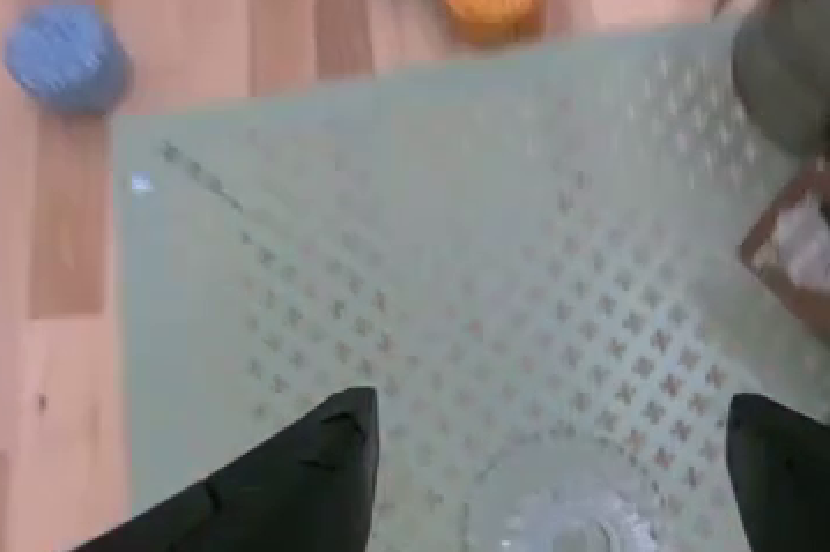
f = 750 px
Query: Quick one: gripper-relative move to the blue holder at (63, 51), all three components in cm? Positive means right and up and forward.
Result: -25.8, 3.7, 35.9
